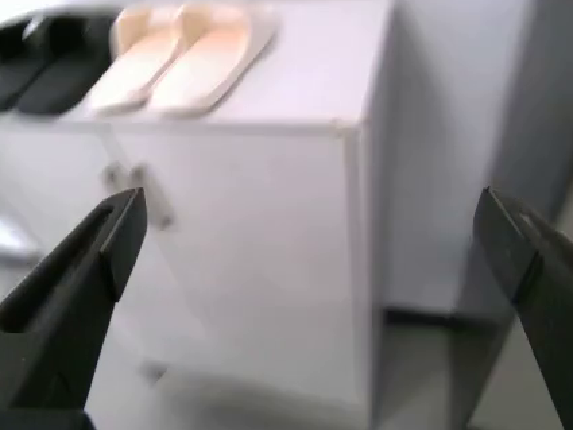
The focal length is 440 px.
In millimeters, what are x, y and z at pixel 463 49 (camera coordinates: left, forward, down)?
(-264, 668, -250)

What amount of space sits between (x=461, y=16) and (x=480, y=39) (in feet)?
0.145

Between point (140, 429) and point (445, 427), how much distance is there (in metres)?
0.702

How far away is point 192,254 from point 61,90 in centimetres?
30.1

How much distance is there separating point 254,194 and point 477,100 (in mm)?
424

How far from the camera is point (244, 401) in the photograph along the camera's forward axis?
3.399ft

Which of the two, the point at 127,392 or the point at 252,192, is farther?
the point at 127,392

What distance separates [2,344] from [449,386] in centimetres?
109.6

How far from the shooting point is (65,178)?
602 mm

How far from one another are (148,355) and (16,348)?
3.766 ft

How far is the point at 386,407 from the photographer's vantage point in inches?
39.29

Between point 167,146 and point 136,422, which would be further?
point 136,422

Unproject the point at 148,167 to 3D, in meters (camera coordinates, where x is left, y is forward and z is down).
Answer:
(0.172, 0.544, -0.058)

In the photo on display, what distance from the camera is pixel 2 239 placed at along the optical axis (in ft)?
4.471

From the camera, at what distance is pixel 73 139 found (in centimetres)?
53.0

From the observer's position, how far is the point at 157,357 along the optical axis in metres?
1.114

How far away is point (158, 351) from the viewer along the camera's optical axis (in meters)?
1.115

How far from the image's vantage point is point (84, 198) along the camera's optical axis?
0.635 m

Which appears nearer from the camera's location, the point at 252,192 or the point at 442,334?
the point at 252,192

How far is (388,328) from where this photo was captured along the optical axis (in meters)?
1.097

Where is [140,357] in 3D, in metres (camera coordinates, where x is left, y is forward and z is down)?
(0.379, 1.120, 0.370)

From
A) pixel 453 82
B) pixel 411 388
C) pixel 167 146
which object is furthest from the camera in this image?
pixel 411 388

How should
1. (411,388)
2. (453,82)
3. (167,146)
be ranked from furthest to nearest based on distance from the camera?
(411,388), (453,82), (167,146)
